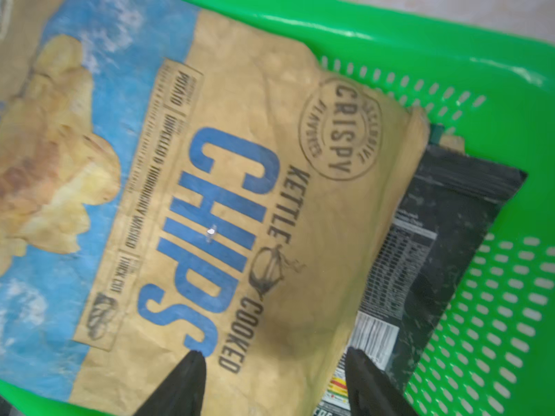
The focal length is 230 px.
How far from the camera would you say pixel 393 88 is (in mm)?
127

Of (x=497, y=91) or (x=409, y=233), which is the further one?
(x=409, y=233)

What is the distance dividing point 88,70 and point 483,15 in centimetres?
27.6

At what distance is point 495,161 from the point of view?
12.9cm

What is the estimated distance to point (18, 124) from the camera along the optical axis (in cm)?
12.8

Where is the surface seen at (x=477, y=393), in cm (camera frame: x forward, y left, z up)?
(11.6, -10.3, -8.9)

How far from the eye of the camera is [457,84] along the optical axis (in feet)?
0.375

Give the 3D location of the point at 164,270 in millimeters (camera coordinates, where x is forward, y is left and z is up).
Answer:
(119, 58, -31)

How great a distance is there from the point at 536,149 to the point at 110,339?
23.1 centimetres

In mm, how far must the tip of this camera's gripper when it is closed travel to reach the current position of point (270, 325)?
19

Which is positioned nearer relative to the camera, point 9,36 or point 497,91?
point 497,91

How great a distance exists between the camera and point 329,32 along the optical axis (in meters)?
0.121

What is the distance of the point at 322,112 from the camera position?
11.5 cm

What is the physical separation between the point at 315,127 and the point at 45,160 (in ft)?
0.463

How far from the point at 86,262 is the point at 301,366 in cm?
12.3

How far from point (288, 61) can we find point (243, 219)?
75 mm

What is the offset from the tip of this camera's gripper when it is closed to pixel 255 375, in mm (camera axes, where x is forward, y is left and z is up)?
(18, 11, -21)

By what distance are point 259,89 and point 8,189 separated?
14.5cm

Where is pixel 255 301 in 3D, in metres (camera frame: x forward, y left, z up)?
(0.111, 0.011, -0.043)

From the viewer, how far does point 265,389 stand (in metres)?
0.110

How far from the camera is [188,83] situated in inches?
4.70

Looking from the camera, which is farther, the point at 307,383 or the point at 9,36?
the point at 9,36

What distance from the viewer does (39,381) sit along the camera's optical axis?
121 millimetres

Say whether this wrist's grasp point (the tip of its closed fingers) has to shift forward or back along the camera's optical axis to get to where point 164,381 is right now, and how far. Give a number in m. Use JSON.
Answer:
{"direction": "back", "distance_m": 0.022}

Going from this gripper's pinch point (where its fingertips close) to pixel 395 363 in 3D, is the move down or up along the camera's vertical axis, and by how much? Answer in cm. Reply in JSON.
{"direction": "down", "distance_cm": 4.2}
